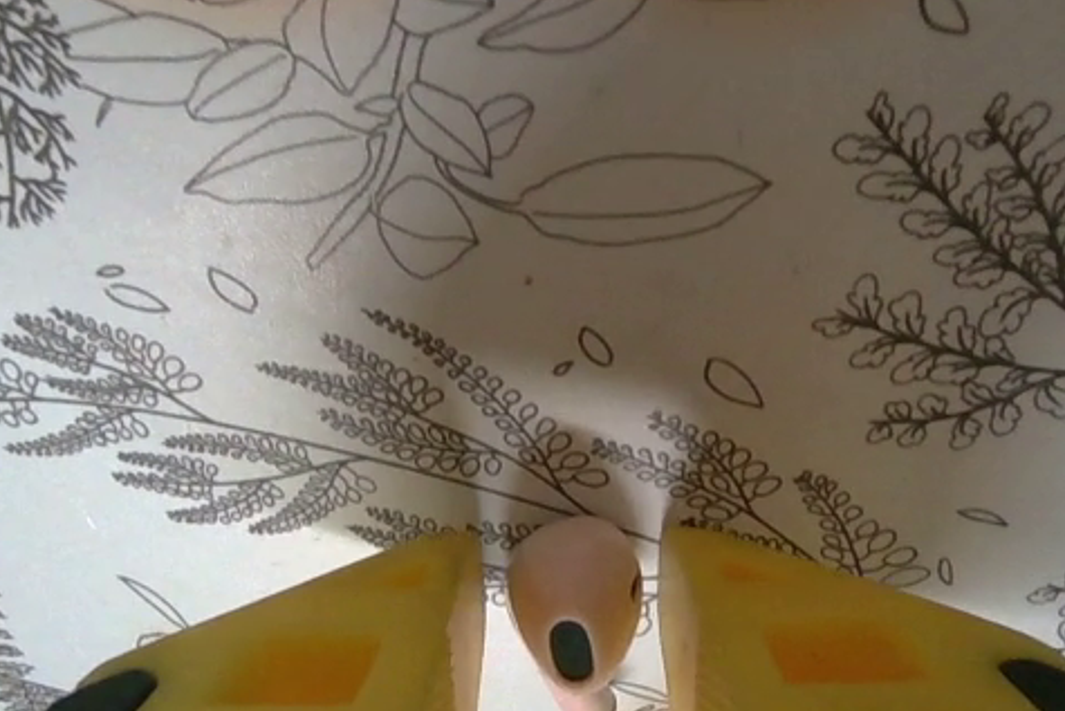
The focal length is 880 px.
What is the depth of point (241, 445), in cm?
9.2
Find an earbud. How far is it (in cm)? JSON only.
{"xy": [577, 582], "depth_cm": 8.6}
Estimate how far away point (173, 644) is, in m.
0.067
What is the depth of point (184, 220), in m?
0.080
